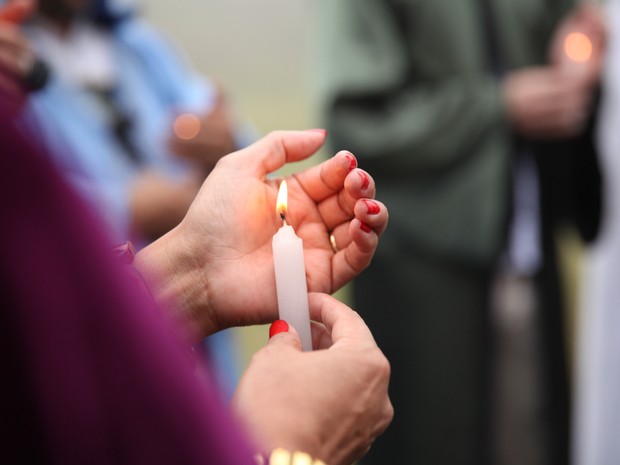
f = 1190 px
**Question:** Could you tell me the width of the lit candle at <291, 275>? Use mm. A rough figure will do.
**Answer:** 17 mm

